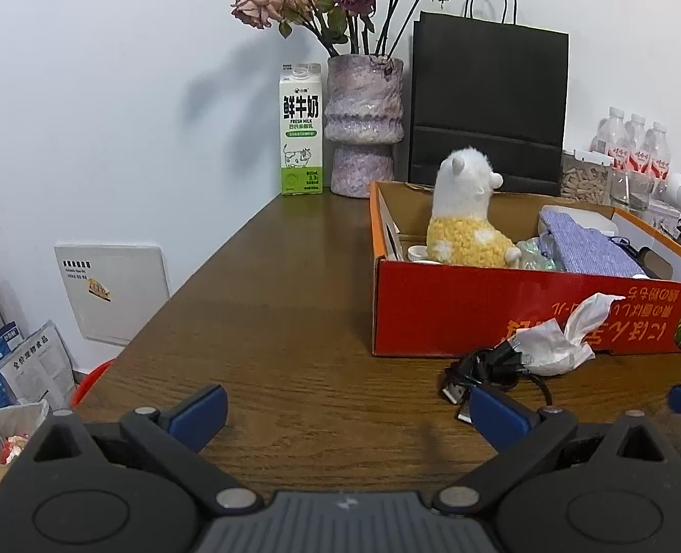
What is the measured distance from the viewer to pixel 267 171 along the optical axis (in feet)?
2.48

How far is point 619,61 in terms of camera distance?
0.53 m

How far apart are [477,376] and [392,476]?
0.08 metres

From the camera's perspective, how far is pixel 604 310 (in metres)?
0.18

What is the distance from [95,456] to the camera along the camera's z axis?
63 mm

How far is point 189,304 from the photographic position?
12.61 inches

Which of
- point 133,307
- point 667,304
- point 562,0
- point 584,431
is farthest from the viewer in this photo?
point 133,307

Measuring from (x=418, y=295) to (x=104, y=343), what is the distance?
3.878ft

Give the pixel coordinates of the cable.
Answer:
(489, 370)

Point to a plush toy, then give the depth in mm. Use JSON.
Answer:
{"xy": [464, 217], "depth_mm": 334}

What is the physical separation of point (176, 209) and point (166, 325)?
0.61 m

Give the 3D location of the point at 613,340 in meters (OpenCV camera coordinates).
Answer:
(0.207, 0.046, 0.232)

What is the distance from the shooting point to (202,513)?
0.06 metres

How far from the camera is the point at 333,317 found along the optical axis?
0.988 feet

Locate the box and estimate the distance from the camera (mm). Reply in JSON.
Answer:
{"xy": [505, 319], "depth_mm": 229}

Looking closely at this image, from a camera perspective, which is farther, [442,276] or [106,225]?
[106,225]

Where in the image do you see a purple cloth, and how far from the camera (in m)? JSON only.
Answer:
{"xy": [586, 247], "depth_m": 0.288}

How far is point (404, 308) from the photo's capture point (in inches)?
9.13

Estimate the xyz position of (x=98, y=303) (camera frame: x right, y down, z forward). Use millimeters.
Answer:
(-726, 72, 978)

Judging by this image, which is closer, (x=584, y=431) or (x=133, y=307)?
(x=584, y=431)

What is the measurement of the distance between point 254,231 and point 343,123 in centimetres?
23.6

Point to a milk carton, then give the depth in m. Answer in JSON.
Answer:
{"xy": [301, 130], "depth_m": 0.612}

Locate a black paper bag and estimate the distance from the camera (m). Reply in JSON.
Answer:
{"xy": [487, 105], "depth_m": 0.537}
